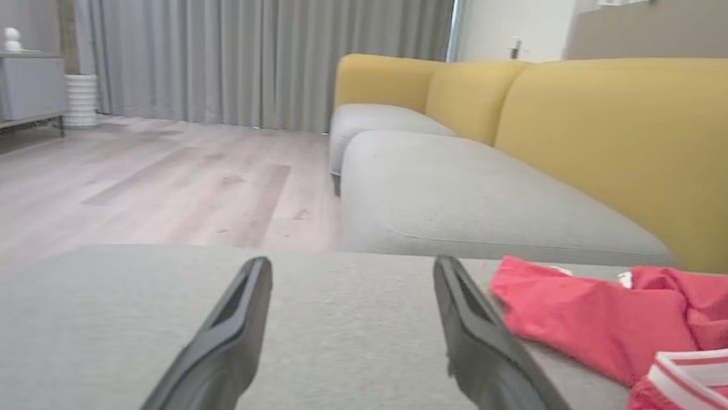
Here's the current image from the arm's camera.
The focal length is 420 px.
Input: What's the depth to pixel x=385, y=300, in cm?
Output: 36.7 centimetres
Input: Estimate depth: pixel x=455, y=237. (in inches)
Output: 26.6 inches
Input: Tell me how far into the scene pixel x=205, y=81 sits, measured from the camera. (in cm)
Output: 355.9 centimetres
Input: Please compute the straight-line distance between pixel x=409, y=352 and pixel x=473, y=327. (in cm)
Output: 23.6 centimetres
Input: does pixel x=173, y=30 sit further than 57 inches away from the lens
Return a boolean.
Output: true
